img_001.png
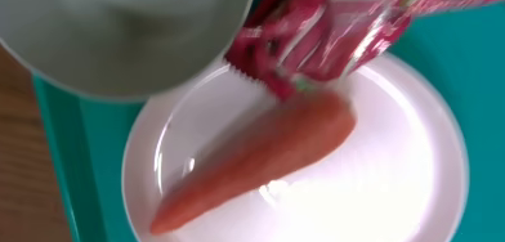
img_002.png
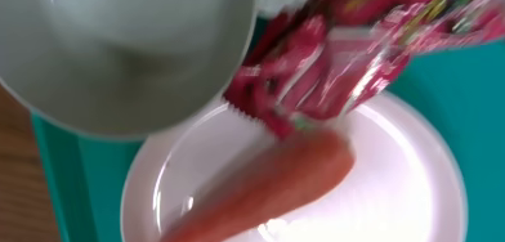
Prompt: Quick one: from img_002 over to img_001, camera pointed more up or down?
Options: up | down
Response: down

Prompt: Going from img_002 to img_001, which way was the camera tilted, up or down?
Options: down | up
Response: down

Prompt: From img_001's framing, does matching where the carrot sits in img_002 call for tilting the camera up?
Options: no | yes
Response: yes

